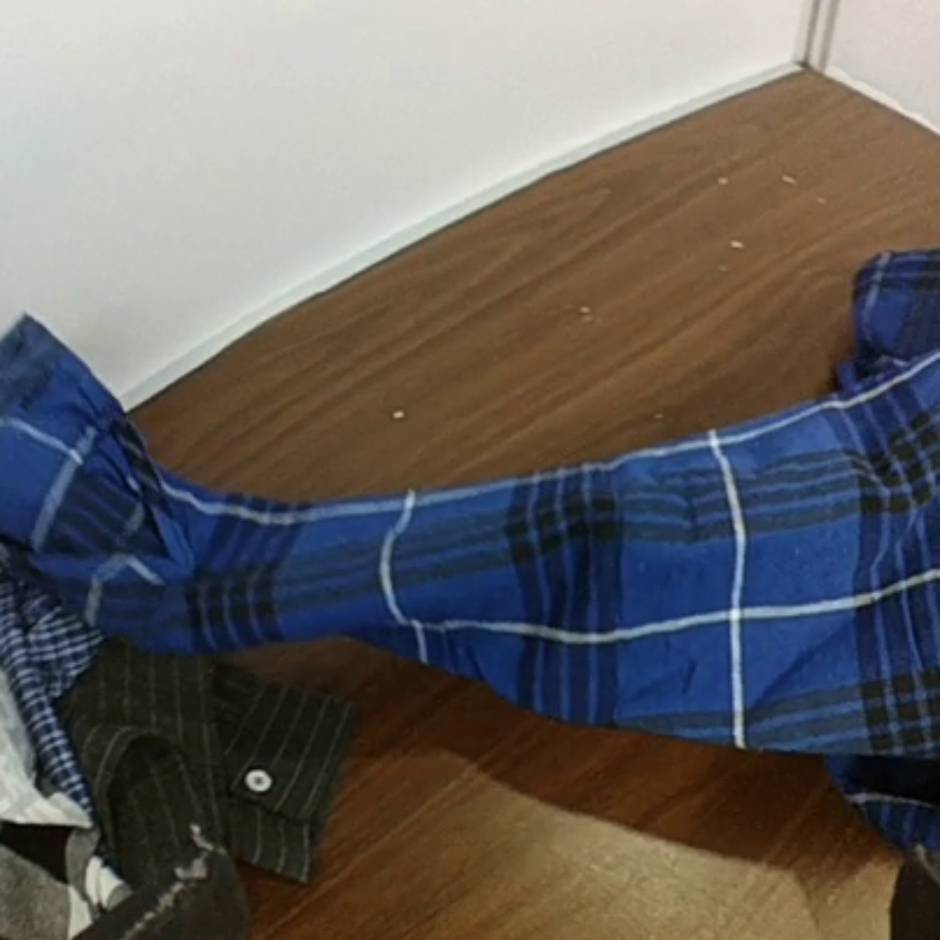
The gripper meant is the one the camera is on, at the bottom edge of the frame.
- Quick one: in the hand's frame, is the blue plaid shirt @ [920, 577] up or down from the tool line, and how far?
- Down 4.0 centimeters
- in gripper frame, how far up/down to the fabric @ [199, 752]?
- Down 13.3 centimeters
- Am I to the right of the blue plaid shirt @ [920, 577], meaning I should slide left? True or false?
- False
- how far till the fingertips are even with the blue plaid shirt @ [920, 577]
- 15.2 centimeters
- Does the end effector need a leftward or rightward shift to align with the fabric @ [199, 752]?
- Left
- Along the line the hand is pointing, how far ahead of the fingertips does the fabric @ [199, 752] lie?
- 16.1 centimeters
